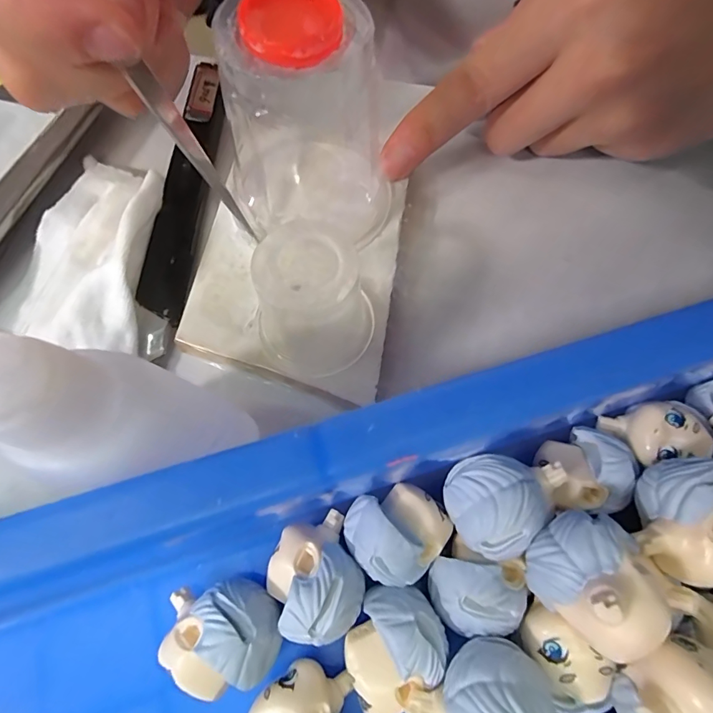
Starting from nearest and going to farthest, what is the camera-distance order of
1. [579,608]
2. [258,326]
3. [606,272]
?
[579,608] → [258,326] → [606,272]

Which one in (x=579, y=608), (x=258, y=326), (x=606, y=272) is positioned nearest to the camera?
(x=579, y=608)

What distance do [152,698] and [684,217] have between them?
0.805ft

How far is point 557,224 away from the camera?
17.1 cm

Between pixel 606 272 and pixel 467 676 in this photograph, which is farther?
pixel 606 272

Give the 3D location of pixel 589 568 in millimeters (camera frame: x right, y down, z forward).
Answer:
(47, 42, 84)

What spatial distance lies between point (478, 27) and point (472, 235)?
12.4 cm

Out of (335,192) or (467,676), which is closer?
(467,676)

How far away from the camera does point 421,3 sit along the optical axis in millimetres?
214

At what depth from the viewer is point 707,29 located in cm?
11.6

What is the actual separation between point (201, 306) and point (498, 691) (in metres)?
0.13

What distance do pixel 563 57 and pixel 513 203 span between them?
0.05 metres

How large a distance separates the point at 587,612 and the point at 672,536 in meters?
0.03

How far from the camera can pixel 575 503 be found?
109 millimetres

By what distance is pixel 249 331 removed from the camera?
0.456 feet

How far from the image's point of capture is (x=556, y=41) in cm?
12.8

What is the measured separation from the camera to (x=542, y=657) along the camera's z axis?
0.305 feet

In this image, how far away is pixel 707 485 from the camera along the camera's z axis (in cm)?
9.0

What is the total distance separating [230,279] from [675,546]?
14.3cm

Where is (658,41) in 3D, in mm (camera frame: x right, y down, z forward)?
(85, -89, 117)

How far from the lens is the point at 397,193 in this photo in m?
0.16

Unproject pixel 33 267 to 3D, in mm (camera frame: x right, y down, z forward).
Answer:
(-118, -33, 153)

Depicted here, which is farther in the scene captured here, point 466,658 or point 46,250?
point 46,250
